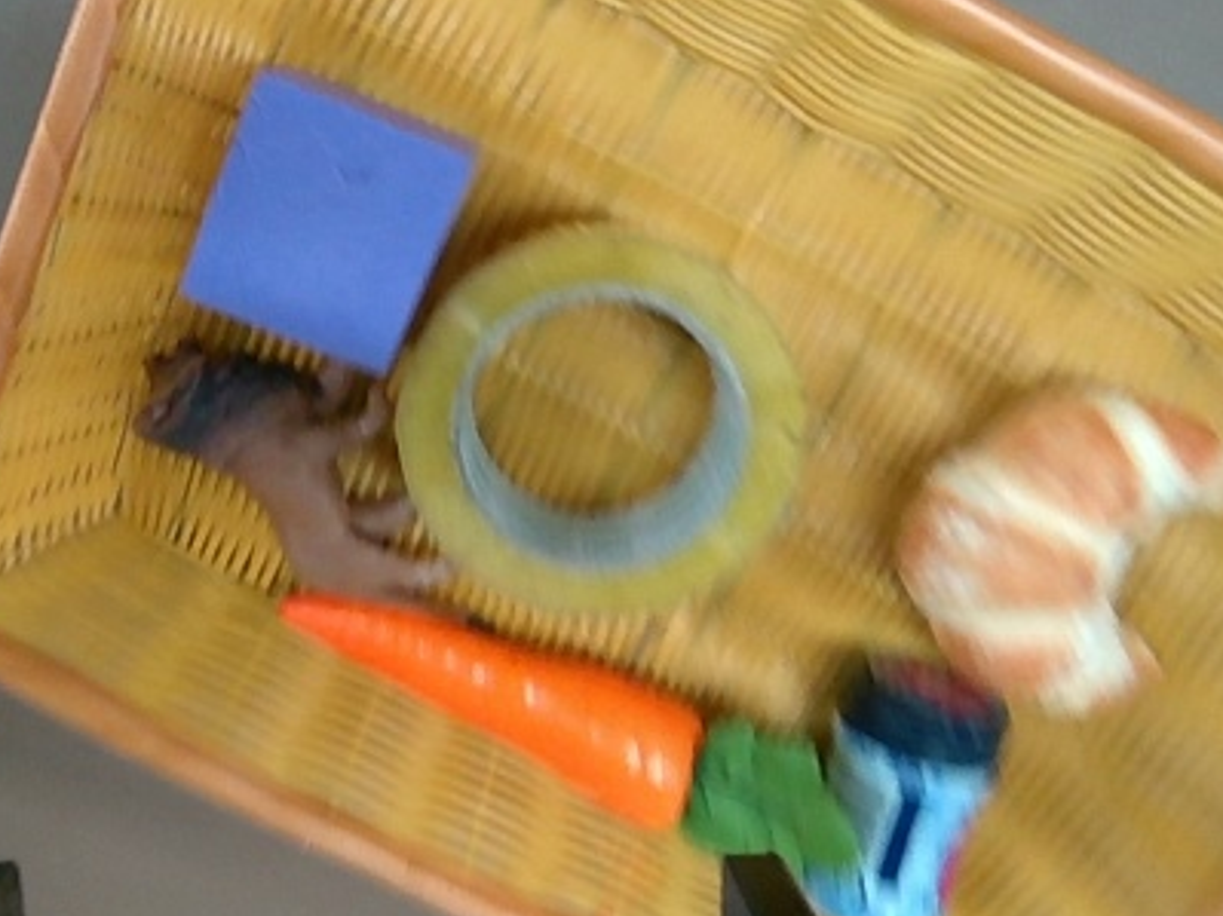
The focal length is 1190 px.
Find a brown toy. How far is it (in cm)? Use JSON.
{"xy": [252, 421], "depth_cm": 35.4}
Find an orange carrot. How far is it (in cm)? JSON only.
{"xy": [586, 721], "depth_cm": 36.9}
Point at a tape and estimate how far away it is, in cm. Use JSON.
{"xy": [642, 559], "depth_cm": 34.5}
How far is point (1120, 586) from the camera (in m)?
0.363
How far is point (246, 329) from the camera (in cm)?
37.5
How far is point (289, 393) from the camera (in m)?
0.354
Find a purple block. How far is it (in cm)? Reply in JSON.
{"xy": [335, 200], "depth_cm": 30.2}
